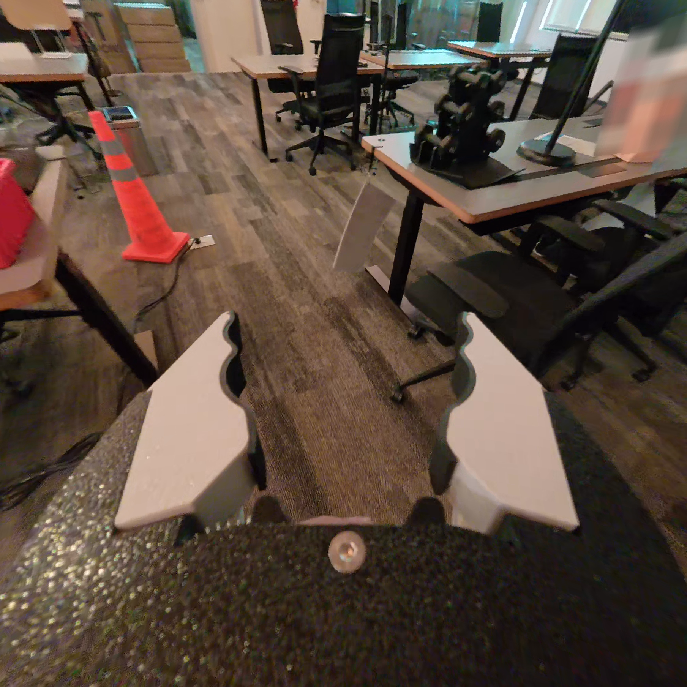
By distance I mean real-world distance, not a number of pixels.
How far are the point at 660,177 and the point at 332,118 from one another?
227.9 cm

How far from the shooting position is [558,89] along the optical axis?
2040 mm

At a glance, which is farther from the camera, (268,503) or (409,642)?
(268,503)

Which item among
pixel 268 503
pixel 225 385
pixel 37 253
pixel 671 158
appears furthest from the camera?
pixel 671 158

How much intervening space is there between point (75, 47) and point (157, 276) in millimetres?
3941

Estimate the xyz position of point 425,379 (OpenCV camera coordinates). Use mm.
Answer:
(341, 150, 1260)

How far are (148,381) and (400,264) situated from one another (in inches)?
49.03

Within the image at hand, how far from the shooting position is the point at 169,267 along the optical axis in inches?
72.39

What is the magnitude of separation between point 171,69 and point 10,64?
4.028 metres

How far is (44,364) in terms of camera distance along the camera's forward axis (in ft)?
4.501

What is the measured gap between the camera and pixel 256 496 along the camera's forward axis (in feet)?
3.395

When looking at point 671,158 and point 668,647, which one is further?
point 671,158

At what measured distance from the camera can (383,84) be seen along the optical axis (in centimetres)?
290.7

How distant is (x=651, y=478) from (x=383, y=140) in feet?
5.728

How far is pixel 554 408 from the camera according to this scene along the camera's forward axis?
0.081 m

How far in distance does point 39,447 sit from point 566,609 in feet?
5.287

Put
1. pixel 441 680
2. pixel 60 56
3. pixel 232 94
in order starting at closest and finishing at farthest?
pixel 441 680 → pixel 60 56 → pixel 232 94

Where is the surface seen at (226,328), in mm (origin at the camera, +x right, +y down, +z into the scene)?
(-44, -6, 116)

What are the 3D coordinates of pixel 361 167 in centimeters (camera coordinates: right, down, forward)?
(18.0, -170.4, 295.1)

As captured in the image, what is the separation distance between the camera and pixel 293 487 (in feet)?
3.539

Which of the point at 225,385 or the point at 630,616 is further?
the point at 225,385

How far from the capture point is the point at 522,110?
4554 millimetres

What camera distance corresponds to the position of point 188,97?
4.190m
